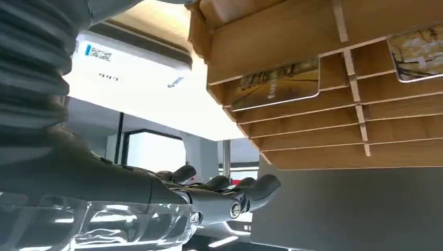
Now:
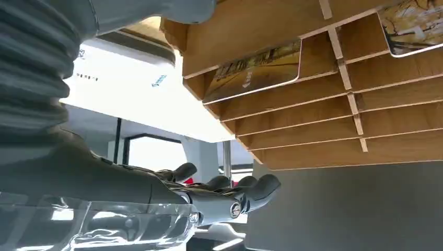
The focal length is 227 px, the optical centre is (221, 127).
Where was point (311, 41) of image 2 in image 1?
[326, 57]
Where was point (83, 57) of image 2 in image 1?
[109, 59]
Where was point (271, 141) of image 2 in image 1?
[281, 144]
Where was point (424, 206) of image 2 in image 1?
[419, 208]
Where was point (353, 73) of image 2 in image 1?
[363, 88]
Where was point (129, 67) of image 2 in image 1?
[149, 69]
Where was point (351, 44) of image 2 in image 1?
[362, 62]
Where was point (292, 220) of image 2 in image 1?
[296, 218]
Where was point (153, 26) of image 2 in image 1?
[175, 32]
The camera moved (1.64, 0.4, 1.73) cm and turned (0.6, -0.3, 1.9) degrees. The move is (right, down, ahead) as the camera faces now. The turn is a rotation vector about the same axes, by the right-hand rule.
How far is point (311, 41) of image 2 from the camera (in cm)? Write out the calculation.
In image 1: (326, 57)
Lens distortion: small
Corrected for the turn = (326, 57) rotated by (-0.6, 0.3, -1.9) degrees = (325, 56)
Disparity in y = 56 − 41 = 15 px
Pixels from centre = 56 − 127 = -71 px
Depth = (focal length × move down − pixels from centre × move ahead) ÷ disparity = (227 × 0.4 − (-71) × 1.73) ÷ 15 = (90.8 − (-122.83)) ÷ 15 = 213.63 ÷ 15 = 14.2 cm
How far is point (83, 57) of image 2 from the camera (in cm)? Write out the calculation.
In image 1: (109, 59)
Lens distortion: small
Corrected for the turn = (109, 59) rotated by (-0.6, 0.3, -1.9) degrees = (109, 65)
Disparity in x = 109 − 83 = 26 px
Pixels from centre = 109 − 221 = -112 px
Depth = (focal length × move right − pixels from centre × move ahead) ÷ disparity = (227 × 1.64 − (-112) × 1.73) ÷ 26 = (372.28 − (-193.76)) ÷ 26 = 566.04 ÷ 26 = 21.8 cm
